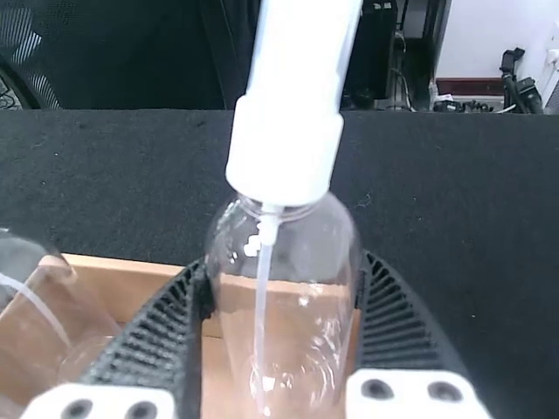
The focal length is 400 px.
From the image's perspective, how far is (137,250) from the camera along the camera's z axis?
235 mm

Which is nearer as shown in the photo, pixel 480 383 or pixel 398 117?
pixel 480 383

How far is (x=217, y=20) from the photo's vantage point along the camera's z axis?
1.735 feet

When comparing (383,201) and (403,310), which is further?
(383,201)

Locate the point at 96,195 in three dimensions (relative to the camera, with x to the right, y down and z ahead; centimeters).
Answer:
(-11.9, -0.7, 26.7)

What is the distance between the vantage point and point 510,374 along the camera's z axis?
0.178 metres

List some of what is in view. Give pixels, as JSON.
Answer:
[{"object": "held bottle", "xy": [306, 253]}]

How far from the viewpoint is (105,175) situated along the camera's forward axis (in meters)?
0.279

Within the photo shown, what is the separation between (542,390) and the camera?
0.172m

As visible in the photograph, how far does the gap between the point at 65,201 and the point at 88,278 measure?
111 millimetres

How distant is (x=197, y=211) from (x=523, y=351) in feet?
0.617

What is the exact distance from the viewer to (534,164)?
10.26 inches

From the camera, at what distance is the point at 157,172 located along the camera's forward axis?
0.275 meters

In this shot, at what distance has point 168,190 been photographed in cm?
26.3

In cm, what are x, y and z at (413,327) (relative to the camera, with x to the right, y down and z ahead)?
(3.3, 2.9, 9.4)

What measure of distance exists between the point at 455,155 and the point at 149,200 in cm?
20.7

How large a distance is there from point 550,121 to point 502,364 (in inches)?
7.59
